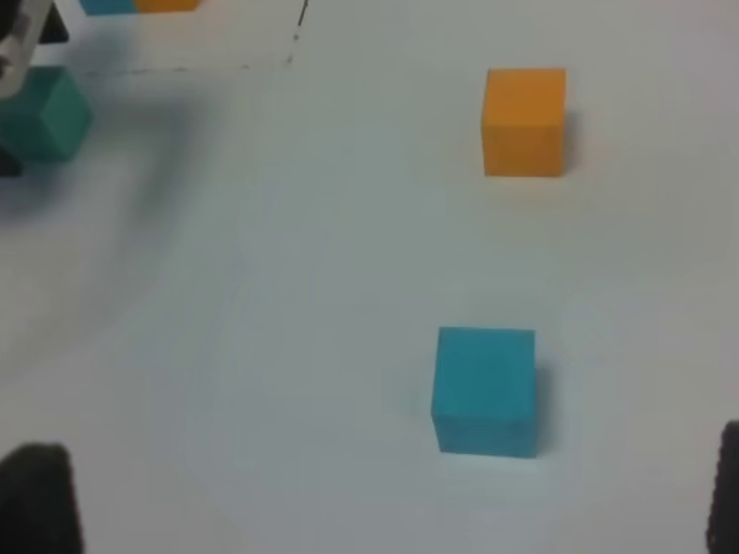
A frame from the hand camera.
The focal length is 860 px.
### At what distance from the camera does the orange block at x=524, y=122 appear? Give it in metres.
0.433 m

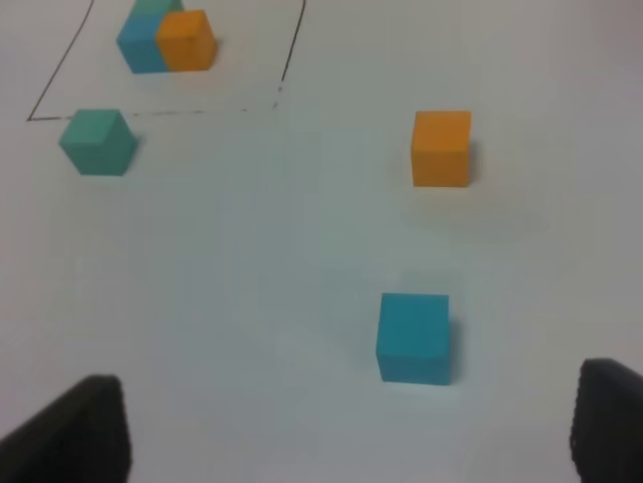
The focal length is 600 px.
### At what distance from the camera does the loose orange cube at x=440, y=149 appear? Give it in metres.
0.433 m

